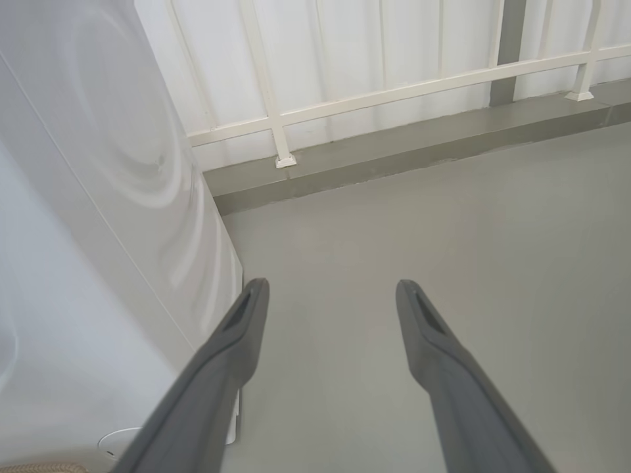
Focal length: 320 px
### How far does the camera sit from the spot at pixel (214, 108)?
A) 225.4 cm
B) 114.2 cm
B

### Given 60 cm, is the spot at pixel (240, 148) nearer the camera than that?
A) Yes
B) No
B

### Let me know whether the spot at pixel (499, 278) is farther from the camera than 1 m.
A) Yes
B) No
B

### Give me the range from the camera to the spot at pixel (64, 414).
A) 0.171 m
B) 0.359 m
B

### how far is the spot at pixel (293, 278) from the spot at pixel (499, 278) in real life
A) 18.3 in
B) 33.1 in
A

